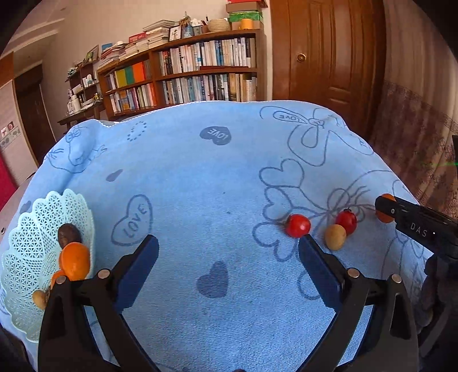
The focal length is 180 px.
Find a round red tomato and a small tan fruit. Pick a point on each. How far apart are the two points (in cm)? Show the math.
Round red tomato: pixel (298, 224), depth: about 17.0 cm
Small tan fruit: pixel (334, 234), depth: about 15.4 cm
Difference in the image plane: about 4.0 cm
Depth difference = 17.0 - 15.4 = 1.6 cm
Distance = sqrt(difference in the image plane^2 + depth difference^2) = sqrt(4.0^2 + 1.6^2) = 4.3 cm
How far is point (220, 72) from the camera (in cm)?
101.2
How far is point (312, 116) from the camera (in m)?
0.405
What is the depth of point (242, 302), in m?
0.132
